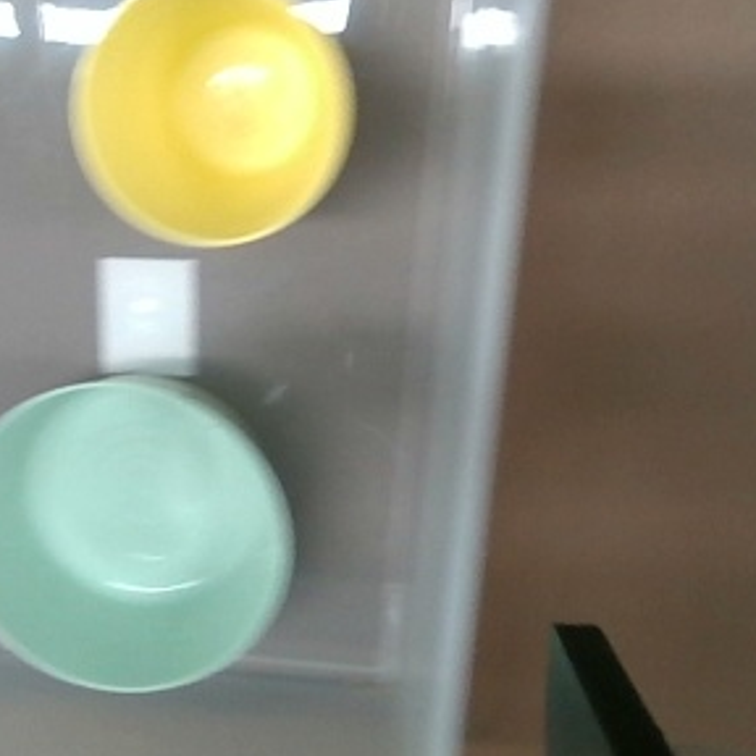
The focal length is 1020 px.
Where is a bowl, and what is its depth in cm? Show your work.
Pixel: (124, 534)
Endpoints: (71, 387), (171, 689)
Apparent size = sqrt((171 - 71)^2 + (689 - 387)^2) = 318 px
Physical size: about 11.9 cm
Distance from the camera = focal length * physical size / apparent size = 1020 * 11.9 / 318 = 38.2 cm
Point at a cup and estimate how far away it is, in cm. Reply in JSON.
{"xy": [216, 106], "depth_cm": 36.8}
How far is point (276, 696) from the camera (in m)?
0.411
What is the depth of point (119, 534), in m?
0.411
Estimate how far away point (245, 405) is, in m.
0.398
